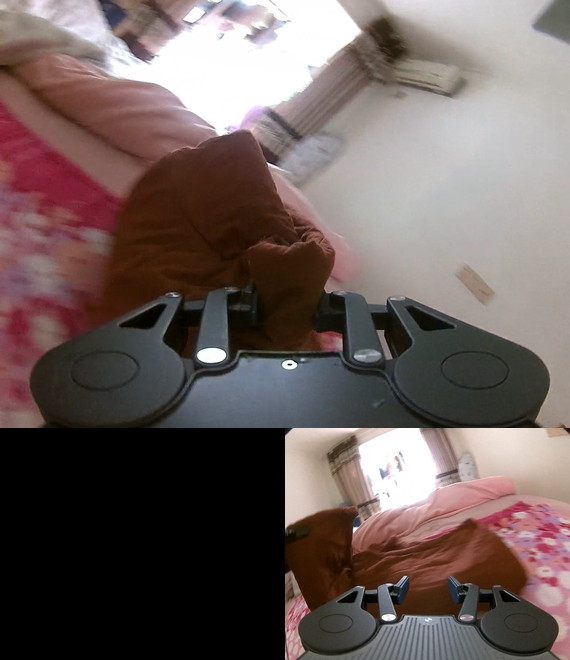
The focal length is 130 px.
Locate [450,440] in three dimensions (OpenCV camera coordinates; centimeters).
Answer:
(47.0, -218.0, 203.4)

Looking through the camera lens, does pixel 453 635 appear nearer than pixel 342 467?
Yes

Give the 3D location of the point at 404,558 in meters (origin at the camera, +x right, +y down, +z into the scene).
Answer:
(-0.053, 0.027, 0.298)

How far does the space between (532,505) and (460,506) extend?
1.383ft

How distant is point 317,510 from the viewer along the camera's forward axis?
177.8cm

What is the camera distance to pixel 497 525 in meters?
0.379

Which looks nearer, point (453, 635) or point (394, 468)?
point (453, 635)

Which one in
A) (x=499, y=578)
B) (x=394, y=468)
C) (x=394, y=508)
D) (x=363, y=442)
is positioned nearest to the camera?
(x=499, y=578)

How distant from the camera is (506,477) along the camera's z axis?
70.6 centimetres

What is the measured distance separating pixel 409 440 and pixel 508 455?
2.289 m

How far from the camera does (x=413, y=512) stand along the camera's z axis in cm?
80.1

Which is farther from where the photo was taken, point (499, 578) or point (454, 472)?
point (454, 472)

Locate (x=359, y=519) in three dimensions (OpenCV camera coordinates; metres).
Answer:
(-1.264, -0.512, 2.219)

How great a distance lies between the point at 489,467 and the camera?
1.623 m

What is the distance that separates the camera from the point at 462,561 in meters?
0.228

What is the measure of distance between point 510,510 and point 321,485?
3.159 metres

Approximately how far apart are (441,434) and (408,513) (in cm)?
237.1

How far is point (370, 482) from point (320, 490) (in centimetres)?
113.2

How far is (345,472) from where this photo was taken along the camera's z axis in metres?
2.039

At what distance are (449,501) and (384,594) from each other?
2.545 ft

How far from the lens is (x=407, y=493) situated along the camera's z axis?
2.973m

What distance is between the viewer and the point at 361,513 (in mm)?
2257

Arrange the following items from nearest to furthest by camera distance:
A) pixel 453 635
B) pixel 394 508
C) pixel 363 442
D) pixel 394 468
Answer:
pixel 453 635 < pixel 394 508 < pixel 363 442 < pixel 394 468
